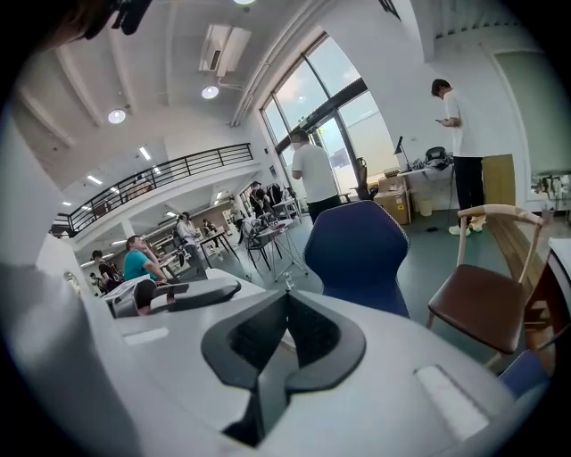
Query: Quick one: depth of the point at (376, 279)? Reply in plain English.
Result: Somewhere near 0.5 m.
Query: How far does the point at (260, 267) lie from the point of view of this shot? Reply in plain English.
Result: 2.0 m from the camera.
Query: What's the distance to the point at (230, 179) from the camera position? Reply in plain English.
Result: That's 4.6 m.
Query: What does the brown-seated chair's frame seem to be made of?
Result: It seems to be made of light wood.
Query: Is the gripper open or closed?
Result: The gripper looks closed or nearly closed, with its fingertips close together.
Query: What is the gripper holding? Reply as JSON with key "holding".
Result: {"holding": null}
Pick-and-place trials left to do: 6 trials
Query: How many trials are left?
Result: 6 trials
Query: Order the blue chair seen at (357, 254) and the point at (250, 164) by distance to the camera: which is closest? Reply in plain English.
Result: The blue chair seen at (357, 254), by the look of it.
